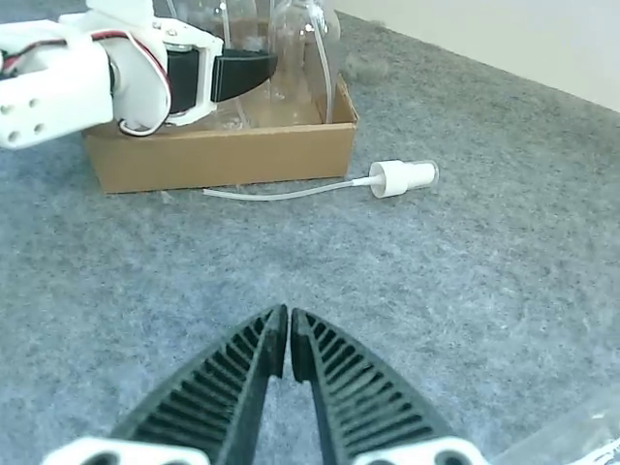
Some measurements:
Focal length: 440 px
**Question:** From the camera, how far is the grey table covering seen at (465, 271)? Measure in cm.
**Answer:** 24.9 cm

**Question:** In the actual world, the brown cardboard box seen at (223, 159) is how far from pixel (110, 135)? Measure in cm.
**Answer:** 6.0 cm

**Question:** How far is pixel (221, 400) away from the grey table covering seen at (465, 271)? Measure in cm.
**Answer:** 18.8 cm

**Question:** How far is the brown cardboard box seen at (223, 159) from where the picture was taken? Measure in cm.
**Answer:** 25.8 cm

